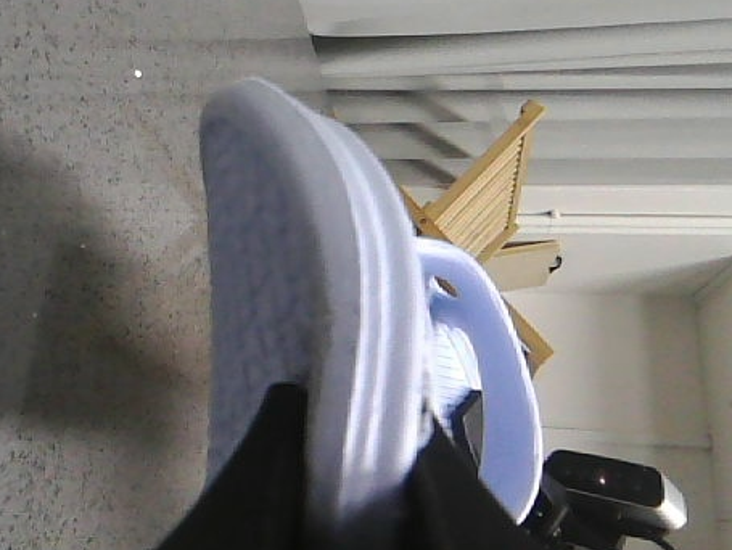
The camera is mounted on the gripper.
In camera coordinates, the point at (242,221) has a depth of 13.4 centimetres.
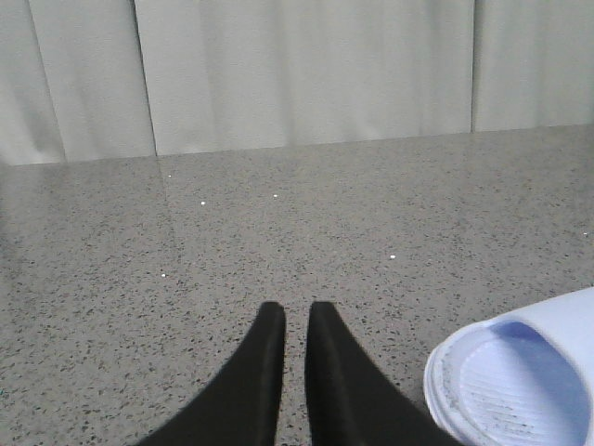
In camera coordinates, the point at (225,430) has a depth of 6.3 centimetres.
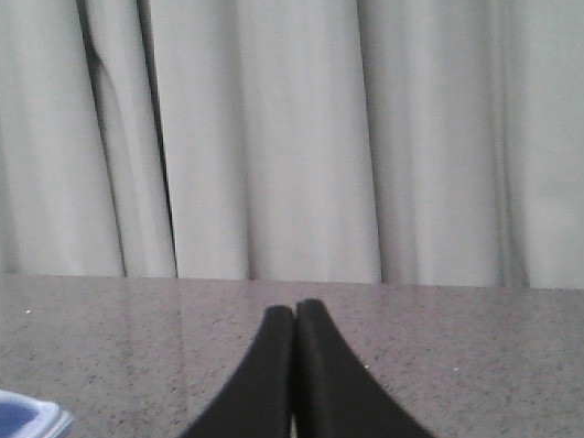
In camera coordinates, the point at (52,187) has a depth of 72.1 centimetres.
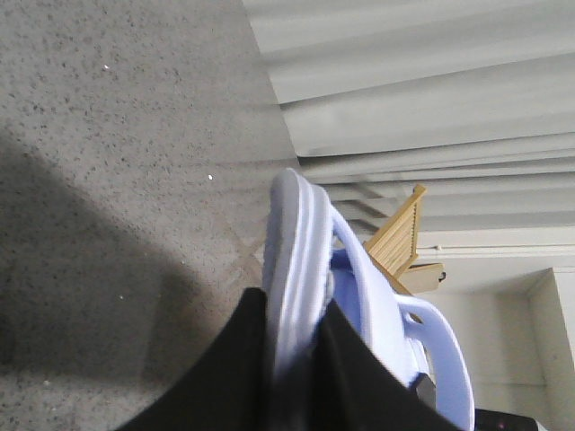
In camera coordinates, the point at (256,169) has a depth of 64.0 centimetres.
